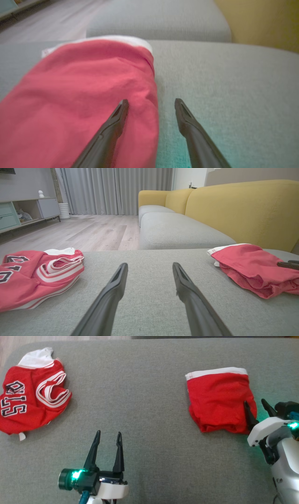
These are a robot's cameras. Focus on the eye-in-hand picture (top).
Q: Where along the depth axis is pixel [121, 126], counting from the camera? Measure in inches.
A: 3.3 in
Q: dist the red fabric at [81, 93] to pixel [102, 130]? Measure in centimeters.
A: 4.9 cm
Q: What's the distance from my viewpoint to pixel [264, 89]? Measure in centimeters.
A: 15.5 cm
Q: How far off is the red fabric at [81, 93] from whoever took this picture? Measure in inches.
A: 4.1 in
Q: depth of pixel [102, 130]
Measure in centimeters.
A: 7.4 cm
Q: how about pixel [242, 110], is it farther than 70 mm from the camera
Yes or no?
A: yes
